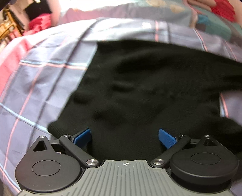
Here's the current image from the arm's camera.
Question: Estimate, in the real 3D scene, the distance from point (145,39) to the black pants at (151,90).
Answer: Approximately 164 mm

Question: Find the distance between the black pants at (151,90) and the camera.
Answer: Approximately 198 mm

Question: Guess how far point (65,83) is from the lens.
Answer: Approximately 225 mm

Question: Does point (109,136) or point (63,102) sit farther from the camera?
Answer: Point (63,102)

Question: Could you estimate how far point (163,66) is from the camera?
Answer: Approximately 219 mm

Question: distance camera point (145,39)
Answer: Approximately 266 mm

